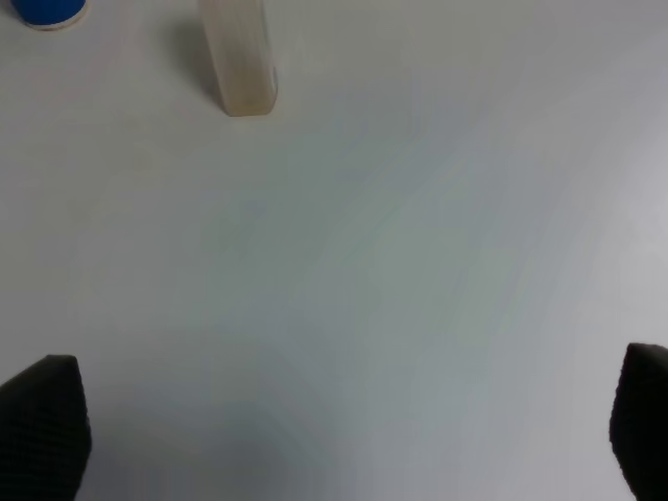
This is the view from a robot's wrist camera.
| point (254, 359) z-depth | 377 mm. |
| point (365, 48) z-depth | 532 mm. |
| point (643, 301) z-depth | 402 mm. |
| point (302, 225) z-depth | 432 mm. |
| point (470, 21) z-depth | 554 mm. |
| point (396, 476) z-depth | 340 mm. |
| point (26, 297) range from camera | 402 mm. |
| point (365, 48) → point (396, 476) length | 347 mm. |
